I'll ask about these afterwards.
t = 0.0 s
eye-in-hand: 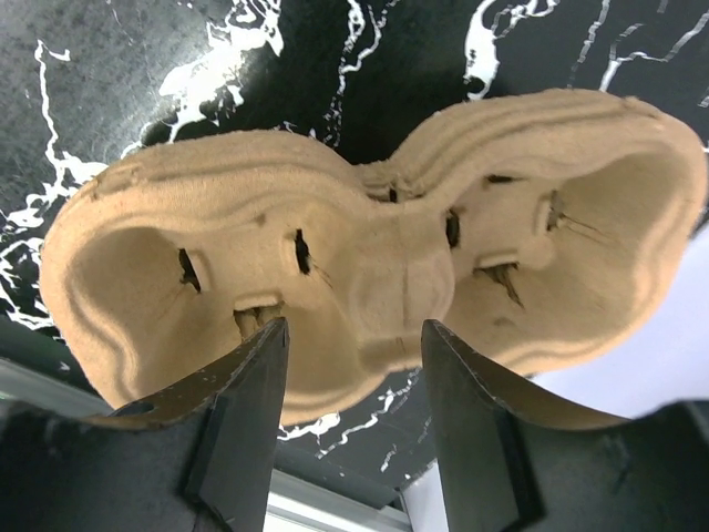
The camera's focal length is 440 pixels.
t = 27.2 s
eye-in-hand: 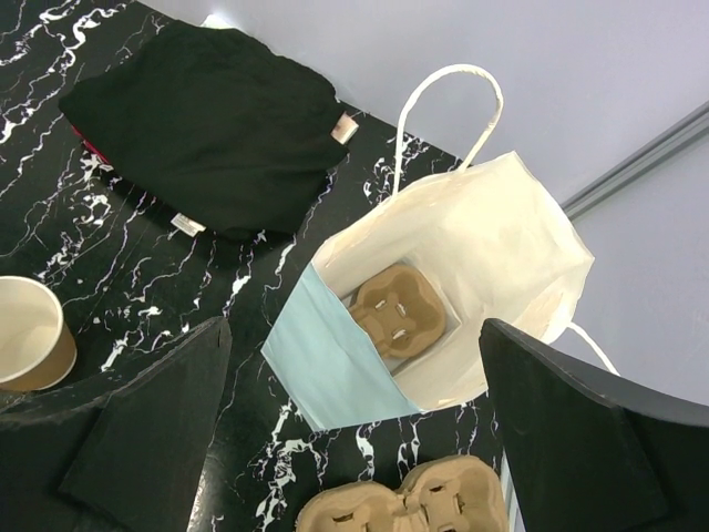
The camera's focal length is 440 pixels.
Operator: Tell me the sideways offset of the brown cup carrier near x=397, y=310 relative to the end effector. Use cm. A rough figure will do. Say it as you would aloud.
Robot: right five centimetres
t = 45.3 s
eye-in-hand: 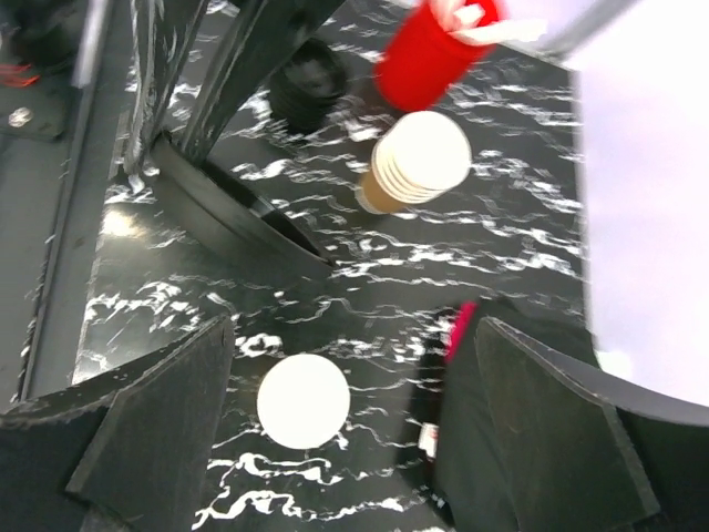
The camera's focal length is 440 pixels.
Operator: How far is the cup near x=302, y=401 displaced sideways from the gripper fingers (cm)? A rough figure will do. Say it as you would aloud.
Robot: left five centimetres
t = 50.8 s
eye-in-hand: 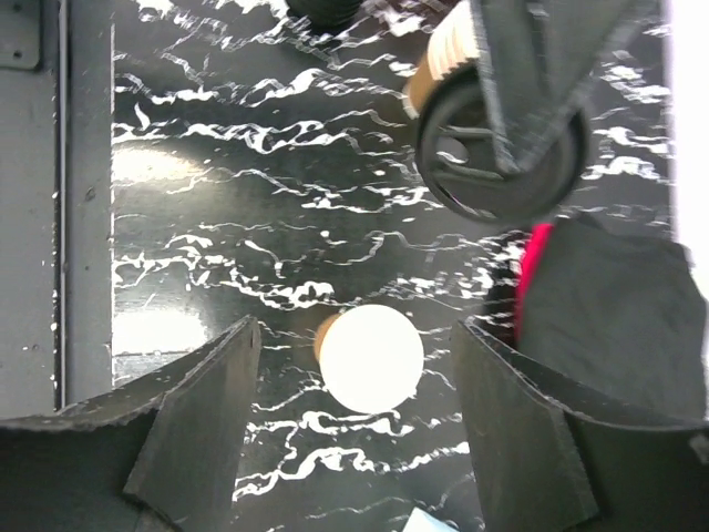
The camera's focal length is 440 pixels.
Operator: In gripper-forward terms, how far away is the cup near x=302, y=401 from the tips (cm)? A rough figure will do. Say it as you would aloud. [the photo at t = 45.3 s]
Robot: nine centimetres
